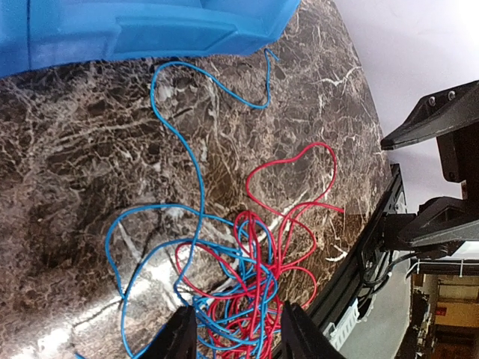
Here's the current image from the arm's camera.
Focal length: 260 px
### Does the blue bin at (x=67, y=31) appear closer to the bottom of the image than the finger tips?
No.

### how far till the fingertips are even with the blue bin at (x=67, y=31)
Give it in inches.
Something like 1.3 inches.

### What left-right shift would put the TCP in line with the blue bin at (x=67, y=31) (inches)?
2.8 inches left, roughly.

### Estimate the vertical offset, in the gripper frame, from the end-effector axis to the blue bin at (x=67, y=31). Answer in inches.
Go 4.4 inches up.

